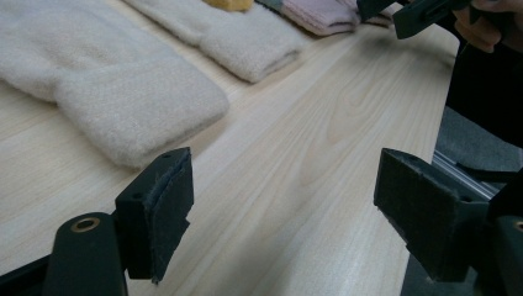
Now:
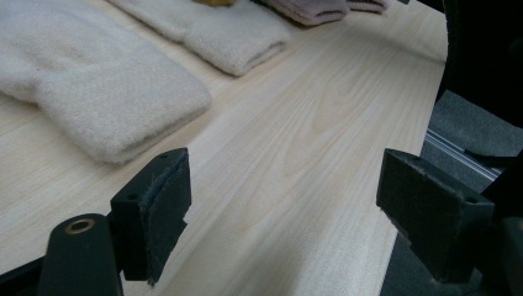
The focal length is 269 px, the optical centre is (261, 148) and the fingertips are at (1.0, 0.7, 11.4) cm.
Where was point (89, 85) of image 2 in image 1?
[110, 86]
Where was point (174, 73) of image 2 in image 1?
[193, 77]
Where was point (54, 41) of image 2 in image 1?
[75, 39]
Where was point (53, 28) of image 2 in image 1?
[74, 27]
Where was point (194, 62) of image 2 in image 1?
[210, 66]
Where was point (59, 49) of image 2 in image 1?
[80, 48]
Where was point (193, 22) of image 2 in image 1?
[209, 27]
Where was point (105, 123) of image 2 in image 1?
[127, 126]
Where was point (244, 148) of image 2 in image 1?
[261, 156]
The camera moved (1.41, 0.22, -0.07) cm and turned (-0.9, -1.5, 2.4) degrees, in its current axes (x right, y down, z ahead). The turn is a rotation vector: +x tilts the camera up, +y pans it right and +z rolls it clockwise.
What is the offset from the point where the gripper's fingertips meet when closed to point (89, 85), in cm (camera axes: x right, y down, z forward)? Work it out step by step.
In image 1: (110, 86)
Lens distortion: small
Without the rotation = (110, 86) rotated by (0.9, 1.5, -2.4) degrees = (116, 89)
Shift in x = 116 - 89 = 27 px
Pixels from centre = 116 - 261 = -145 px
Depth = (focal length * move right - pixels from centre * move ahead) / shift = (269 * 1.41 - (-145) * (-0.07)) / 27 = (379.29 - 10.15) / 27 = 369.14 / 27 = 13.7 cm
Right of the camera = (x - centre x) * depth / focal length = (89 - 261) * 13.7 / 269 = -8.8 cm
Down from the camera = (y - centre y) * depth / focal length = (85 - 148) * 13.7 / 269 = -3.2 cm
Offset = (right, down, depth) - fingertips = (-8.8, -3.2, 13.7) - (1.0, 0.7, 11.4) = (-9.8, -3.9, 2.3) cm
If I closed now, would that point be between the fingertips? no
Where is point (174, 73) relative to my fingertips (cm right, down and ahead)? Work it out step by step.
In image 1: (193, 77)
Lens distortion: small
Without the rotation = (193, 77) rotated by (0.9, 1.5, -2.4) degrees = (197, 76)
Shift in x = 197 - 174 = 23 px
Pixels from centre = 197 - 261 = -64 px
Depth = (focal length * move right - pixels from centre * move ahead) / shift = (269 * 1.41 - (-64) * (-0.07)) / 23 = (379.29 - 4.48) / 23 = 374.81 / 23 = 16.3 cm
Right of the camera = (x - centre x) * depth / focal length = (174 - 261) * 16.3 / 269 = -5.3 cm
Down from the camera = (y - centre y) * depth / focal length = (73 - 148) * 16.3 / 269 = -4.5 cm
Offset = (right, down, depth) - fingertips = (-5.3, -4.5, 16.3) - (1.0, 0.7, 11.4) = (-6.3, -5.2, 4.9) cm
If I closed now, would that point be between the fingertips? no
